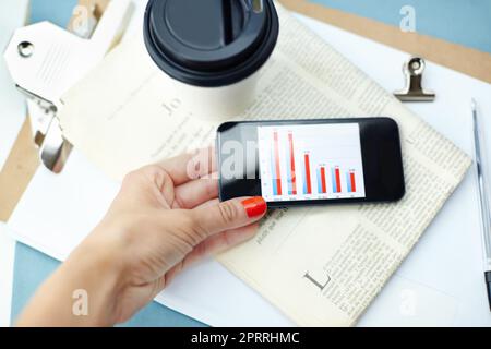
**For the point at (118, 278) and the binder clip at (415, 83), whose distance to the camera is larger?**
The binder clip at (415, 83)

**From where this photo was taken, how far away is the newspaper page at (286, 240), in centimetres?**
50.9 centimetres

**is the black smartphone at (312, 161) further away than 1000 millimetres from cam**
No

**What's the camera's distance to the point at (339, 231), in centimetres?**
51.1 centimetres

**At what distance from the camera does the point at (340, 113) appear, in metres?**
0.526 metres

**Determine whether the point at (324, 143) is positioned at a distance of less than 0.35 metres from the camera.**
No

